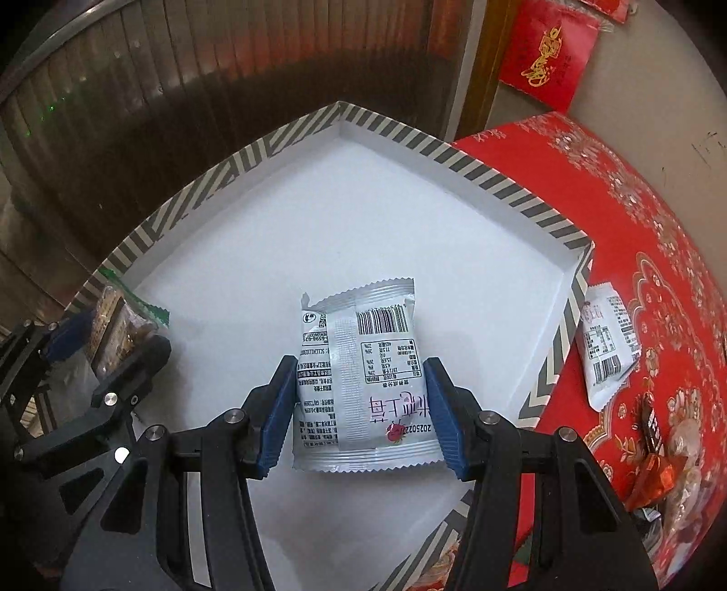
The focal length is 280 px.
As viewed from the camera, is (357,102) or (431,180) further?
(357,102)

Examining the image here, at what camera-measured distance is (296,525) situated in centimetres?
9.5

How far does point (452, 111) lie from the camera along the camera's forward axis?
50.5cm

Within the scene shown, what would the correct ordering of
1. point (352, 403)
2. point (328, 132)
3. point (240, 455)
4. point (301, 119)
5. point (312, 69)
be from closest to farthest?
point (240, 455)
point (352, 403)
point (301, 119)
point (328, 132)
point (312, 69)

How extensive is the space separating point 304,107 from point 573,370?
0.417m

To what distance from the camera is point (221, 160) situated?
29.7 centimetres

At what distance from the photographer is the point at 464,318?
0.476 ft

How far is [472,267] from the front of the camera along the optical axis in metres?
0.161

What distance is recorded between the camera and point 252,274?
155 mm

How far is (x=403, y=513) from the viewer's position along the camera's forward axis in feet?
0.326

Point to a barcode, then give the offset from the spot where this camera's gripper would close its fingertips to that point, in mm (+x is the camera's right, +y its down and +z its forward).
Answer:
[382, 320], offset (8, -27, -11)

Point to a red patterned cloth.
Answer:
(636, 254)

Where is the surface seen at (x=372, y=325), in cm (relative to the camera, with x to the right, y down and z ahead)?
(0.5, 1.2, 11.7)

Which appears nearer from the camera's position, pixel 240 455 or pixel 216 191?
pixel 240 455

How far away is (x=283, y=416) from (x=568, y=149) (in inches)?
17.24

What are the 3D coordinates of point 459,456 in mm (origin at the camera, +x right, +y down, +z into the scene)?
(28, 45, 67)

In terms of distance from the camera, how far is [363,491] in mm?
104

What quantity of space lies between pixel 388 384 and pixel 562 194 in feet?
0.843

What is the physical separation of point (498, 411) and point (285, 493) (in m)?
0.111
